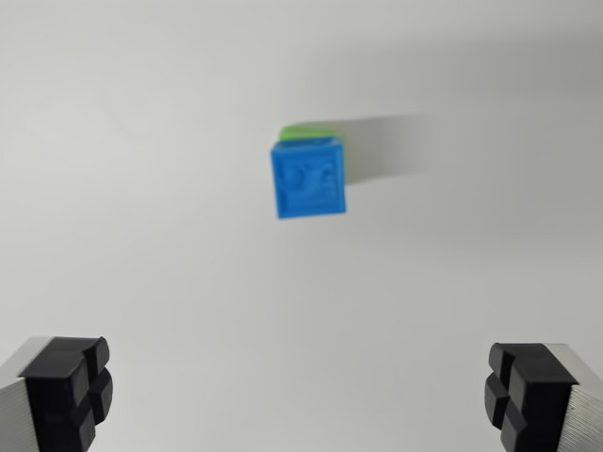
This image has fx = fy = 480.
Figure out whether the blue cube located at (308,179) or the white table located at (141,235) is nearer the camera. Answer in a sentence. The blue cube is nearer the lens.
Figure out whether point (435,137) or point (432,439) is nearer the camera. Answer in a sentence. Point (435,137) is nearer the lens.
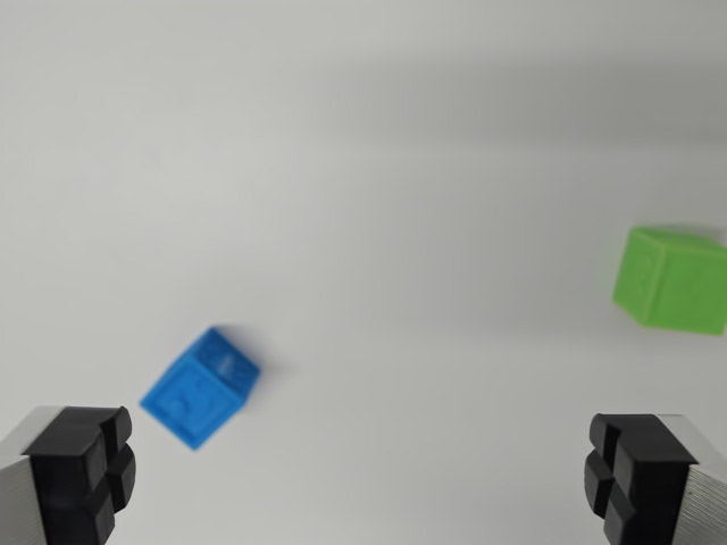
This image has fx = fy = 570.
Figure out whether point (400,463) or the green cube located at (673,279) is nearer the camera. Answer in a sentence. The green cube located at (673,279) is nearer the lens.
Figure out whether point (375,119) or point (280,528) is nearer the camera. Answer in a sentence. Point (375,119) is nearer the lens.
